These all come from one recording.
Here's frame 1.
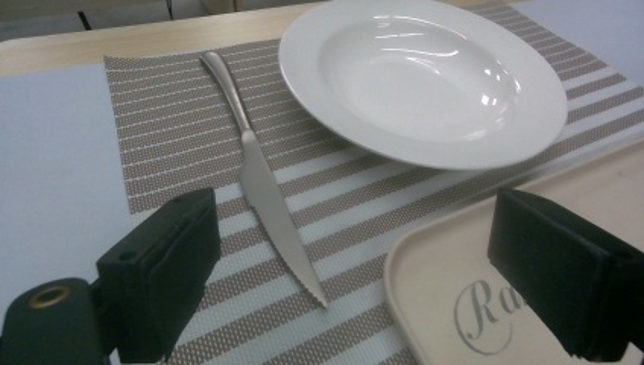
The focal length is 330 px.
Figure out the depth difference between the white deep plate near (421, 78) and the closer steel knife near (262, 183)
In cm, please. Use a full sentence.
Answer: The white deep plate near (421, 78) sits deeper in the scene than the steel knife near (262, 183), by 7.8 cm.
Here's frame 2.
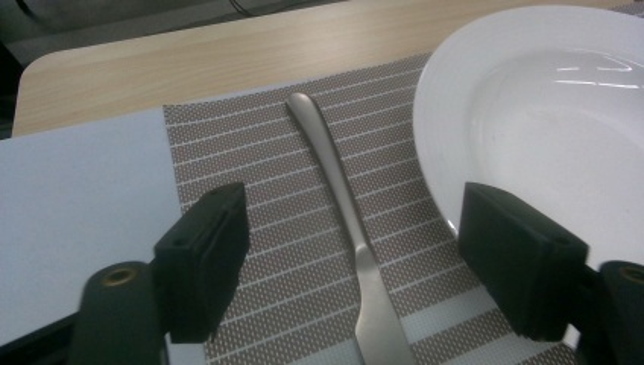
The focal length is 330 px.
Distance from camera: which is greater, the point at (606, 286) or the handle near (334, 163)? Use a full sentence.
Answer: Of the two, the point at (606, 286) and the handle near (334, 163), the farther is the handle near (334, 163).
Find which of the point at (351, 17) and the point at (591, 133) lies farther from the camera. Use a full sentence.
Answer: Out of the point at (351, 17) and the point at (591, 133), the one further from the camera is the point at (351, 17).
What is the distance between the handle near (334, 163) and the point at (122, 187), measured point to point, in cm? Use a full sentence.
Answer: The distance of the handle near (334, 163) from the point at (122, 187) is about 11.3 cm.
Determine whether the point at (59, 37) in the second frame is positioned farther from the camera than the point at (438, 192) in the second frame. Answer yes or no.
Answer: yes
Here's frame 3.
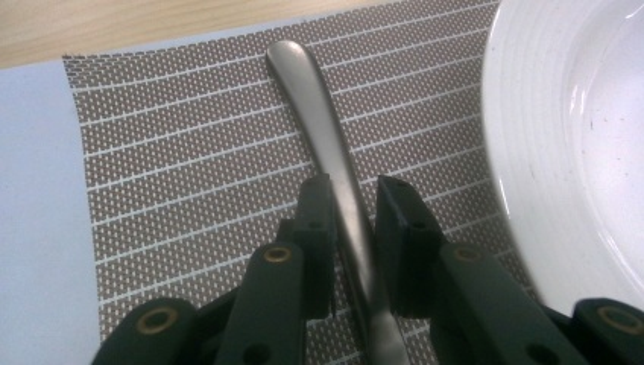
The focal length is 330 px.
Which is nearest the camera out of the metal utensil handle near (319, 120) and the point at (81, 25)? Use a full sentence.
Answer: Of the metal utensil handle near (319, 120) and the point at (81, 25), the camera is closer to the metal utensil handle near (319, 120).
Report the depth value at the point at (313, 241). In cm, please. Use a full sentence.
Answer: The picture puts the point at (313, 241) at a depth of 7.2 cm.
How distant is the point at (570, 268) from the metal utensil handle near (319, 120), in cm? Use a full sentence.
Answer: As the crow flies, the metal utensil handle near (319, 120) to the point at (570, 268) is 7.6 cm.
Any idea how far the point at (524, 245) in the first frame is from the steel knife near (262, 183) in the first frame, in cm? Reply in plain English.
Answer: Straight-line distance, the point at (524, 245) in the first frame to the steel knife near (262, 183) in the first frame: 15.0 cm.
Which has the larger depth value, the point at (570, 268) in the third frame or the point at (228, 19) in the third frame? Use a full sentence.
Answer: Measured from the camera, the farther of the point at (570, 268) in the third frame and the point at (228, 19) in the third frame is the point at (228, 19) in the third frame.
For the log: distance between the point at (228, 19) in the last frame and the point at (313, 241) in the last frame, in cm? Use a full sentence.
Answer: In the real scene, the point at (228, 19) in the last frame and the point at (313, 241) in the last frame are separated by 13.2 cm, point to point.
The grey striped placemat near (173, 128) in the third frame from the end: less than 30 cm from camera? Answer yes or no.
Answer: yes
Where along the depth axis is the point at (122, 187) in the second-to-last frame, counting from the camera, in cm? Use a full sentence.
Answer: The distance from the camera to the point at (122, 187) in the second-to-last frame is 17.1 cm.
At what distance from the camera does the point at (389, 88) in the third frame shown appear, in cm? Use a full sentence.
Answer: The distance between the lens and the point at (389, 88) in the third frame shown is 12.9 cm.
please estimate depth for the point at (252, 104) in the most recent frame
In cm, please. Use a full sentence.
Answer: The point at (252, 104) in the most recent frame appears at a camera distance of 12.3 cm.
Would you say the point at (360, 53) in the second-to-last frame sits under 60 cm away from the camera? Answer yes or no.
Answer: yes
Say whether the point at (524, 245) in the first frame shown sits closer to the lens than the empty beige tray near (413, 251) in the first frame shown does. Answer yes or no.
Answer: yes
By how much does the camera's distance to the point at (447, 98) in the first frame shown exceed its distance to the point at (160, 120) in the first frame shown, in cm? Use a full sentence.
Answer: Compared with the point at (160, 120) in the first frame shown, the point at (447, 98) in the first frame shown is farther from the lens by 3.5 cm.
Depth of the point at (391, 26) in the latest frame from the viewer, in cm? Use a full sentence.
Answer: From the lens, the point at (391, 26) in the latest frame is about 13.9 cm away.
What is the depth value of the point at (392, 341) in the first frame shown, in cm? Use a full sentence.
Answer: From where the picture was taken, the point at (392, 341) in the first frame shown is about 15.5 cm away.
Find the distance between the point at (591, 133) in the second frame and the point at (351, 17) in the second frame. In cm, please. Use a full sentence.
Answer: Measured point to point, the point at (591, 133) in the second frame and the point at (351, 17) in the second frame are 18.9 cm apart.
